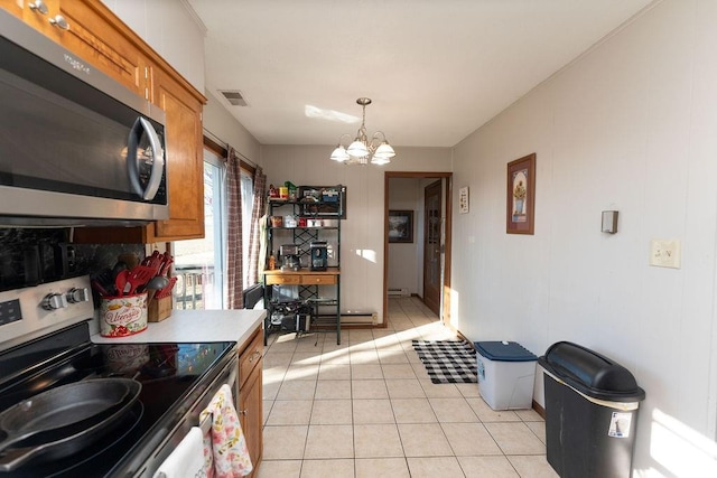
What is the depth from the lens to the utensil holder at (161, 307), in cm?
152.0
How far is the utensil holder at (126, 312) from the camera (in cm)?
129.9
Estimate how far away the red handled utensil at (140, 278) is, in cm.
134.3
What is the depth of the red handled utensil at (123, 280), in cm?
129.3
